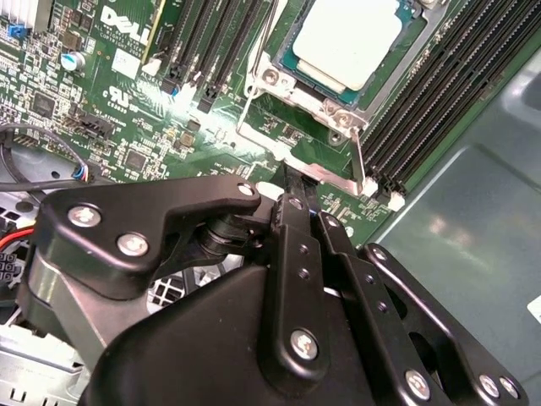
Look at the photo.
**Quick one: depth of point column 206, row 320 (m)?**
0.065

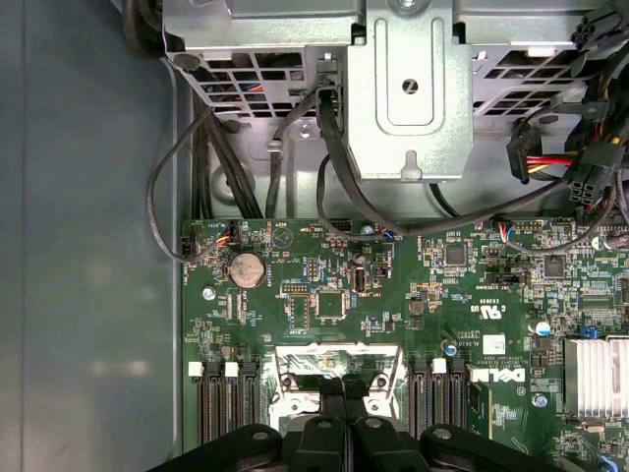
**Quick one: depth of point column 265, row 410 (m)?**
0.229

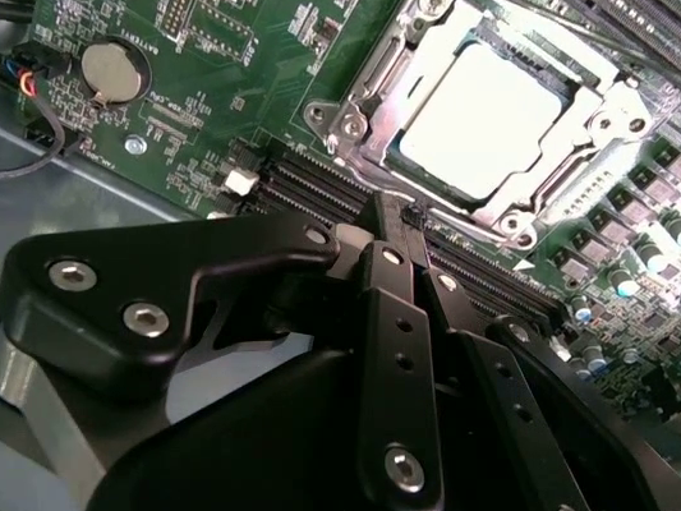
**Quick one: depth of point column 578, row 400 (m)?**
0.100

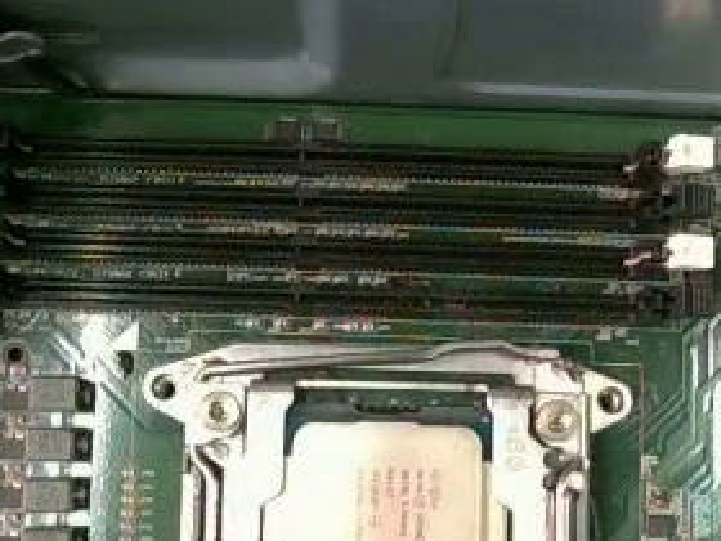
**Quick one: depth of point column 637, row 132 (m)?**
0.222

